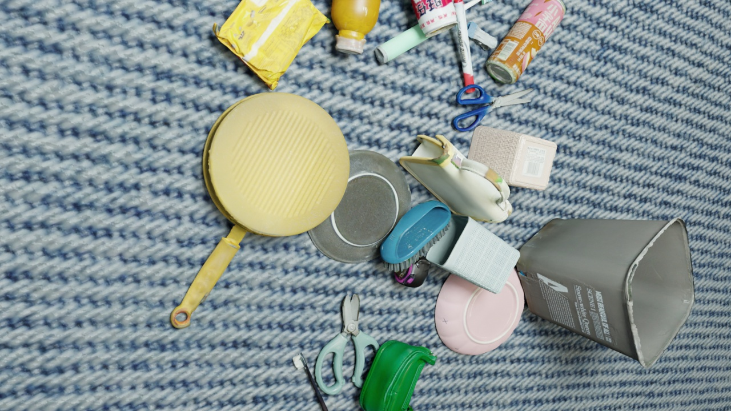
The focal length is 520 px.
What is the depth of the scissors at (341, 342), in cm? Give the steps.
Opposite edges: (358, 297), (319, 387)
Real size across the view: about 15.9 cm
Size in pixels = sqrt((358 - 319)^2 + (387 - 297)^2) = 98 px
Distance = focal length * real size / size in pixels = 520 * 15.9 / 98 = 84.4 cm
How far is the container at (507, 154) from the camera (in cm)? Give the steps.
Opposite edges: (469, 149), (551, 169)
Real size across the view: about 13.7 cm
Size in pixels = sqrt((551 - 469)^2 + (169 - 149)^2) = 84 px
Distance = focal length * real size / size in pixels = 520 * 13.7 / 84 = 84.8 cm
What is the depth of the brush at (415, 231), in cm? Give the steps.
Opposite edges: (445, 204), (385, 266)
Real size across the view: about 13.3 cm
Size in pixels = sqrt((445 - 385)^2 + (266 - 204)^2) = 86 px
Distance = focal length * real size / size in pixels = 520 * 13.3 / 86 = 80.4 cm
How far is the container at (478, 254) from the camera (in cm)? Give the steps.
Opposite edges: (442, 236), (510, 275)
Real size across the view: about 12.6 cm
Size in pixels = sqrt((510 - 442)^2 + (275 - 236)^2) = 78 px
Distance = focal length * real size / size in pixels = 520 * 12.6 / 78 = 84.0 cm
